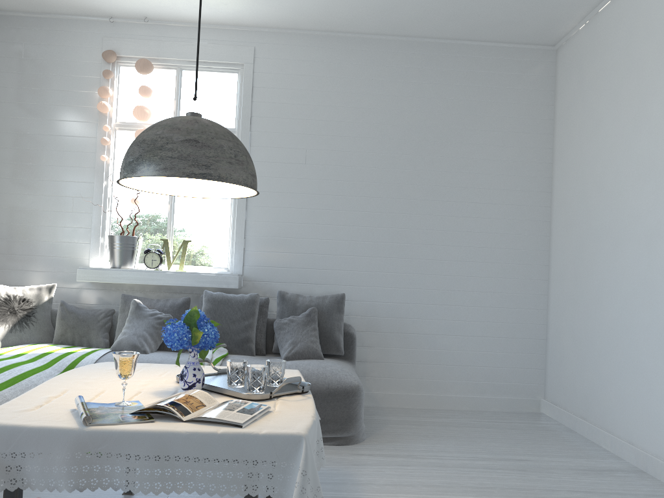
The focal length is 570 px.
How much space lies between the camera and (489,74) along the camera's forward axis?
5808 millimetres

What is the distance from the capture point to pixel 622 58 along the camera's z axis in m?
4.57

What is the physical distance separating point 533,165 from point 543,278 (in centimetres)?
114

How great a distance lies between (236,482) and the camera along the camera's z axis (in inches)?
72.6

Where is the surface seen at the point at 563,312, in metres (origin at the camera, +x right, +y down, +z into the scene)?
(2.17, 0.50, 5.38)

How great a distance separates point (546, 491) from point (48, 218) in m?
4.91

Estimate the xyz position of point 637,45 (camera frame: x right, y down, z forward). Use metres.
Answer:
(2.31, -1.62, 4.35)

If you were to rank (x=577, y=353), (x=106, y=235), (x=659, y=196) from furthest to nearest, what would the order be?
(x=106, y=235)
(x=577, y=353)
(x=659, y=196)

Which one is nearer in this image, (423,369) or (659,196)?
(659,196)

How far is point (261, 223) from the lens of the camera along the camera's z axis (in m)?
5.67

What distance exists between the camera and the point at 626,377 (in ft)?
14.1

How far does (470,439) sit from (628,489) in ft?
4.09

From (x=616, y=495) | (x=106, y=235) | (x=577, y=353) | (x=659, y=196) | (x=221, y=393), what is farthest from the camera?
(x=106, y=235)

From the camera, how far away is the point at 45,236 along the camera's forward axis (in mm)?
5574

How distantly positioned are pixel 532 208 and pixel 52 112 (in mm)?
4836

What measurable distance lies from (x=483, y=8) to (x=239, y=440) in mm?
4599

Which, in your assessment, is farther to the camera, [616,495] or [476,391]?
[476,391]

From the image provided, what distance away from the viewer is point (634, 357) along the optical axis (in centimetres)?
419

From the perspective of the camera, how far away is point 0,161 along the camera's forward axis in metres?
5.58

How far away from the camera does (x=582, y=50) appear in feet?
17.2

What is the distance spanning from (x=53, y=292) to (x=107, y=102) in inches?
75.2

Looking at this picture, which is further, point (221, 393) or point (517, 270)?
point (517, 270)

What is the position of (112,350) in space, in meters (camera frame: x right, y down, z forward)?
(-1.81, 0.75, 4.74)
